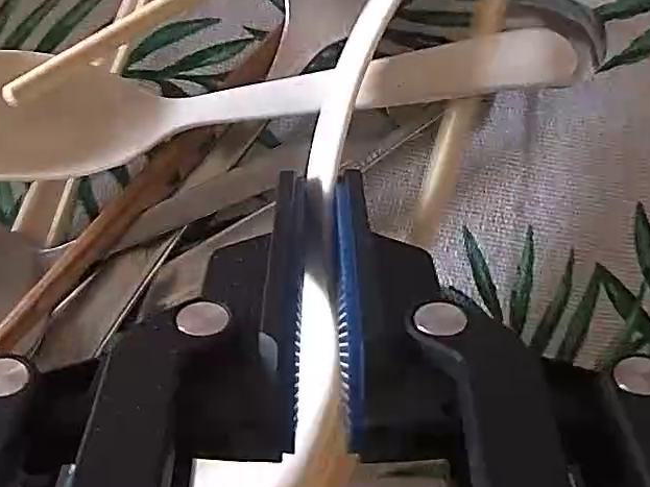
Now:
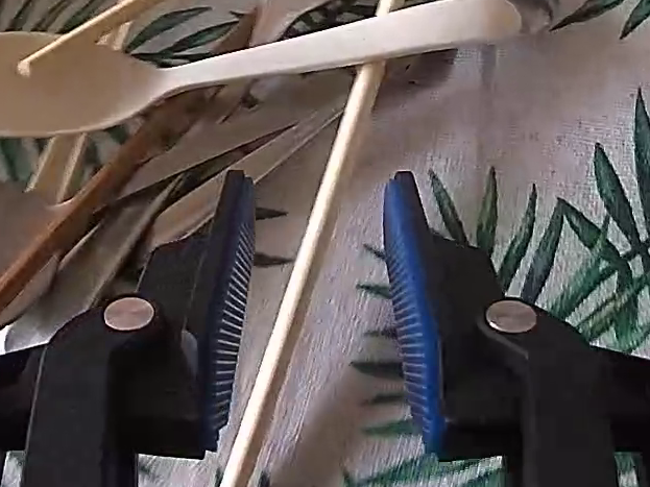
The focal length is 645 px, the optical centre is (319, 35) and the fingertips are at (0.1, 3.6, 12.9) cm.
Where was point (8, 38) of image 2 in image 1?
out of view
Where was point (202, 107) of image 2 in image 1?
[213, 144]
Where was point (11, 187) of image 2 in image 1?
out of view
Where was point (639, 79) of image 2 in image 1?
out of view
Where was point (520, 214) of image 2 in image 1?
[556, 280]
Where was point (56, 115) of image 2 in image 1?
[47, 151]
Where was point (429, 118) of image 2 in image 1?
[465, 170]
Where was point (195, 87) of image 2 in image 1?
[207, 124]
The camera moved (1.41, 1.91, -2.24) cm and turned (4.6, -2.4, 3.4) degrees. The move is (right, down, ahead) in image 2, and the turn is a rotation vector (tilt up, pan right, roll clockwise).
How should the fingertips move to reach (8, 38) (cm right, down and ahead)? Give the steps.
Same point in image 1: out of view, so can't triangulate
Estimated depth ≈ 15.9 cm
Right of the camera ≈ -8.3 cm
Down from the camera ≈ 0.1 cm
Offset = (right, down, depth) - fingertips = (-8.3, 0.1, 15.9) - (0.1, 3.6, 12.9) = (-8.4, -3.5, 3.0) cm
Between the fingers? no
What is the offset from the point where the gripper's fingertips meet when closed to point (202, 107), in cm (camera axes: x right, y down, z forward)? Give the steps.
Same point in image 1: (213, 144)
Lens distortion: small
Without the rotation = (213, 144) rotated by (-4.6, 2.4, -3.4) degrees = (247, 203)
Disparity in y = 203 - 107 = 96 px
Pixels from centre = 203 - 35 = 168 px
Depth = (focal length * move down - pixels from centre * move ahead) / disparity = (645 * 1.91 - 168 * (-2.24)) / 96 = (1231.95 - (-376.32)) / 96 = 1608.27 / 96 = 16.8 cm
Right of the camera = (x - centre x) * depth / focal length = (202 - 319) * 16.8 / 645 = -3.0 cm
Down from the camera = (y - centre y) * depth / focal length = (107 - 35) * 16.8 / 645 = 1.9 cm
Offset = (right, down, depth) - fingertips = (-3.0, 1.9, 16.8) - (0.1, 3.6, 12.9) = (-3.1, -1.7, 3.9) cm
Between the fingers? no
